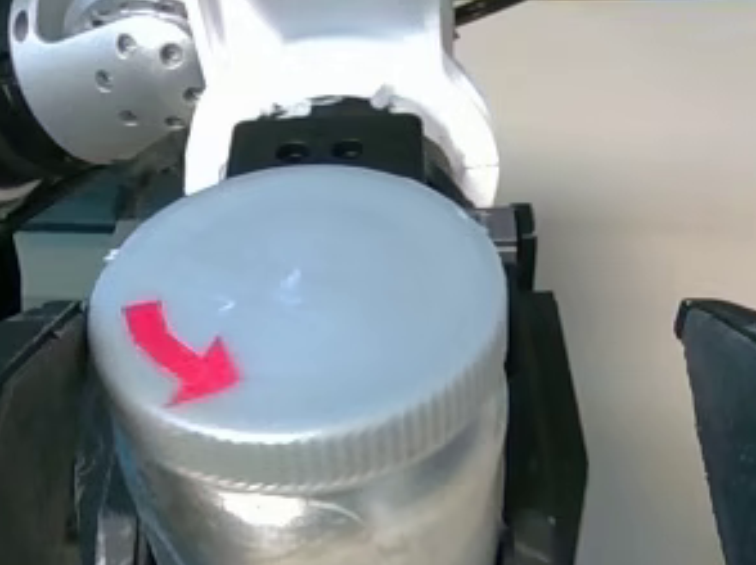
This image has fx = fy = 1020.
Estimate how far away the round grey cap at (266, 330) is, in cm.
12.8
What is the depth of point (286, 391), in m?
0.117
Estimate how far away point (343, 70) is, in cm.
22.1
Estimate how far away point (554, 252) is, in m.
0.459
